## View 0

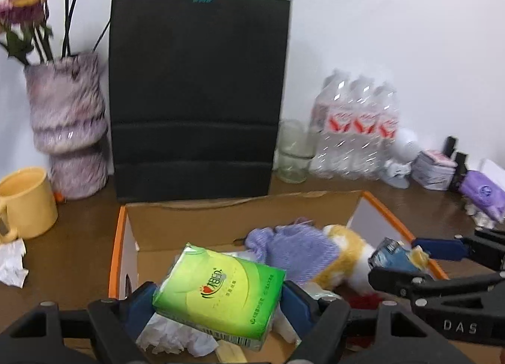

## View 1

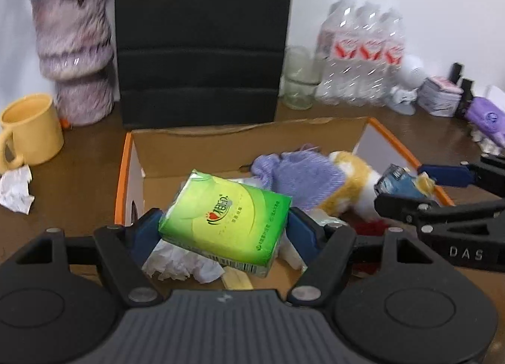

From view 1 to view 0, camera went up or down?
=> up
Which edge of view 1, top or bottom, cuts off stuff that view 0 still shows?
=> top
